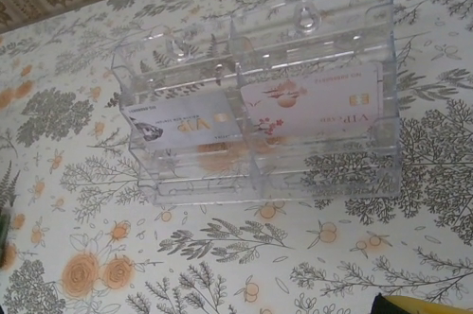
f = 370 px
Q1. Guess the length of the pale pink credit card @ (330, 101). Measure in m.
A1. 0.087 m.

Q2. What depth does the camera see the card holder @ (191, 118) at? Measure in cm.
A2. 29.2 cm.

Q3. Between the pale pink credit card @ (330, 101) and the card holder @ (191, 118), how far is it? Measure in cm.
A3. 10.2 cm.

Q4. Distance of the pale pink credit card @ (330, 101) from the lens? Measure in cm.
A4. 25.0 cm.

